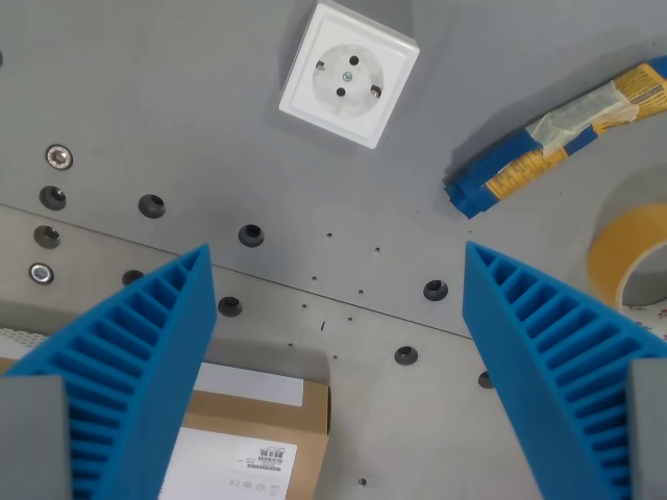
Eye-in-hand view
Question: Work out how far the spot at pixel (96, 369) is from the camera's viewpoint. No need to be exact. Tell me briefly.
Answer: Roughly 102 millimetres from the viewpoint.

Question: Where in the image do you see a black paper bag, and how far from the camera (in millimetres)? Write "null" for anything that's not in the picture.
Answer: null

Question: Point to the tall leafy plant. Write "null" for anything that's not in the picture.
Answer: null

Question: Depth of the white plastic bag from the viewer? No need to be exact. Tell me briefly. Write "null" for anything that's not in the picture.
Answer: null

Question: Find the brown cardboard box and give the pixel. Write "null" for anything that's not in the picture.
Answer: (255, 433)

Question: Quick one: depth of the white wall socket? No need to be exact. Tell me briefly. Write "null" for anything that's not in the picture.
Answer: Somewhere near 367 millimetres.

Question: Find the depth of the grey table @ (344, 240). No need to be exact. Tell me briefly. Write "null" for anything that's not in the picture.
Answer: The camera is 448 millimetres from the grey table @ (344, 240).

Question: At what distance from the camera does the spot at pixel (345, 189) appear? No need to be exact. Tell me briefly.
Answer: About 431 millimetres.

